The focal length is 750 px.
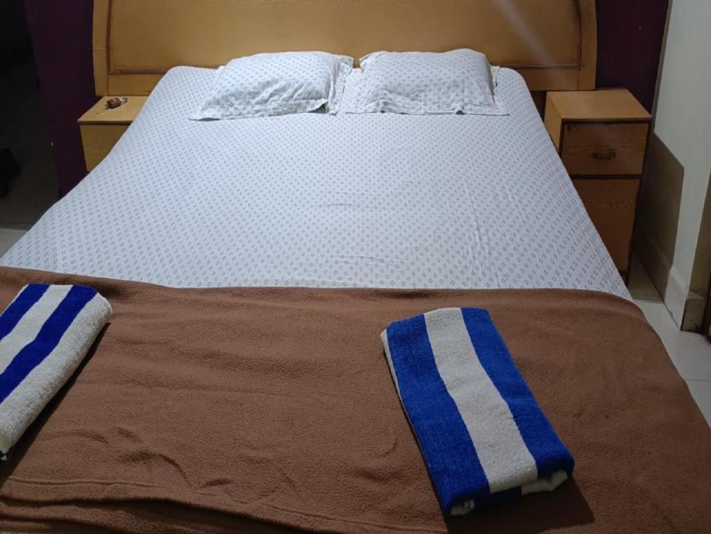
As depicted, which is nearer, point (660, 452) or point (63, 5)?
point (660, 452)

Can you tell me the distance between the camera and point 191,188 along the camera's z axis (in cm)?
206

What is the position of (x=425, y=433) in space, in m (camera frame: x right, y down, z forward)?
(0.11, 0.26, 1.18)

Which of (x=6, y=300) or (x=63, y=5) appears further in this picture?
(x=63, y=5)

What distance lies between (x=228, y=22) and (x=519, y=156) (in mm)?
1256

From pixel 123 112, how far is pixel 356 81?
861 mm

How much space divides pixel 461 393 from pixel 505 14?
1900mm

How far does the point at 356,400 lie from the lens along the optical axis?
1.29 m

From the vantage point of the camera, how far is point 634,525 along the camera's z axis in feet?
3.50

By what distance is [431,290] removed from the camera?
1.59 meters

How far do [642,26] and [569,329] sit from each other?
1.74 metres

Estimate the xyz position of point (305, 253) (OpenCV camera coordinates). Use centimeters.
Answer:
(-12, -3, 176)

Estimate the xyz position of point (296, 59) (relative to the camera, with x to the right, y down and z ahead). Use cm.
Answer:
(-20, -72, 261)

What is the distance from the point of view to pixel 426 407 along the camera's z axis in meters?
1.22

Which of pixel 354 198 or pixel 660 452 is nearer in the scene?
pixel 660 452

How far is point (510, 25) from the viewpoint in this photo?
275 cm

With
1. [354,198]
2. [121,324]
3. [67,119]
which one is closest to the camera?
[121,324]

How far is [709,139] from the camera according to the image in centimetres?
231

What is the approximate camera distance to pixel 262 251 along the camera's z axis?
69.7 inches

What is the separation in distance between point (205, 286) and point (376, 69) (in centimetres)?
125

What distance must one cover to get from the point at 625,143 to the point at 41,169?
2.72m

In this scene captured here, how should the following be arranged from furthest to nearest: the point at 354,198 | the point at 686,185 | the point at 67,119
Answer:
the point at 67,119, the point at 686,185, the point at 354,198

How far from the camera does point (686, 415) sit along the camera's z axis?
1.27 metres
